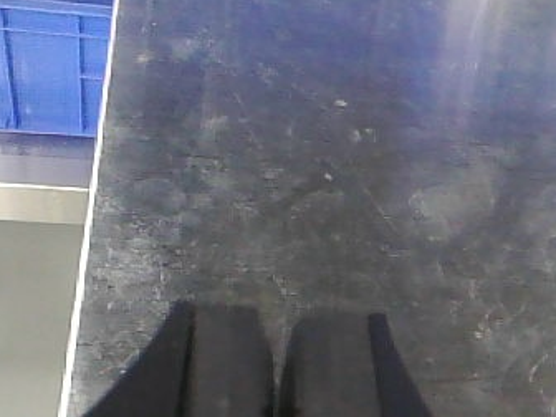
Query: Which of the surface at column 67, row 404 and the tabletop near column 445, row 154 is at the greater distance from the camera? Format: JSON
Result: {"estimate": "tabletop near column 445, row 154"}
Query: Which of the surface at column 210, row 217 and the surface at column 399, row 105 is at the greater distance from the camera? Format: JSON
Result: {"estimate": "surface at column 399, row 105"}
Query: Which of the surface at column 376, row 232 and the surface at column 270, row 37 is at the greater distance from the camera? Format: JSON
Result: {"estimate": "surface at column 270, row 37"}
Query: The surface at column 237, row 126 is less than 65cm from camera, true? Format: JSON
Result: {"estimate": true}
Query: Can you tell how far the surface at column 414, row 192 is from the camera? Answer in centimeters. Round it. Format: JSON
Result: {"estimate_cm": 31}
